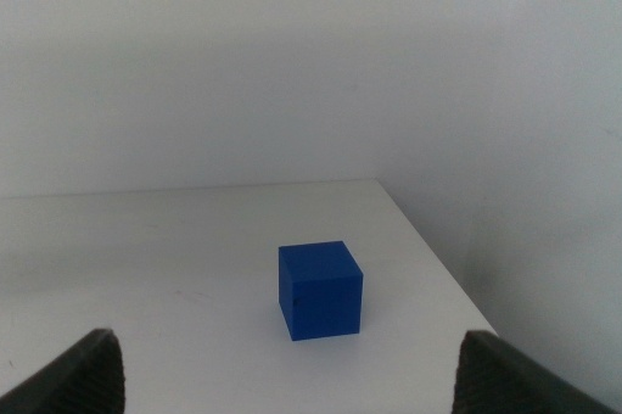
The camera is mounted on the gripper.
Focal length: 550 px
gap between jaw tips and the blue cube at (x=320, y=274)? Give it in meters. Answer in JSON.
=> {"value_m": 0.268}
